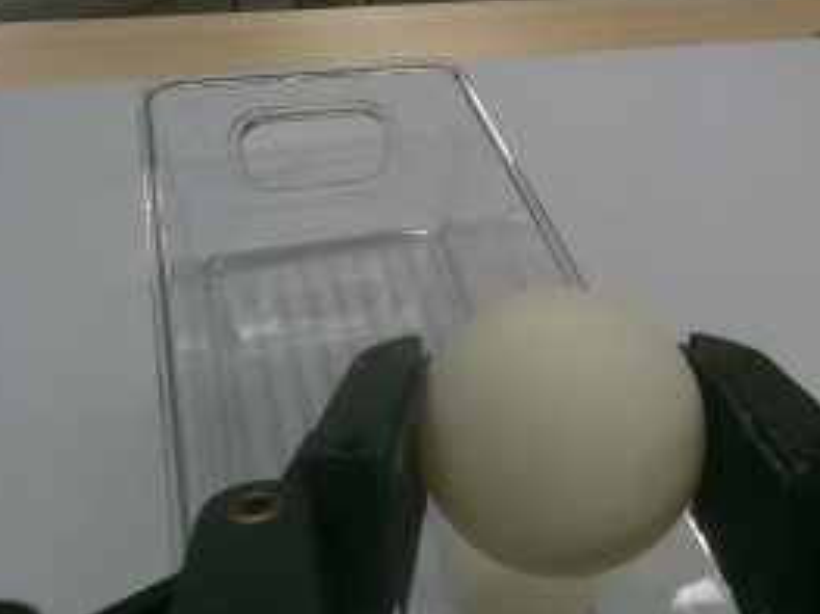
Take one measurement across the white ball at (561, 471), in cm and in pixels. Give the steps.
True span ≈ 3.4 cm
Edges: (561, 291), (561, 575)
Apparent span = 575 - 291 = 284 px
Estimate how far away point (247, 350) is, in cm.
23.6
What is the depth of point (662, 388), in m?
0.074
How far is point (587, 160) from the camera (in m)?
0.322
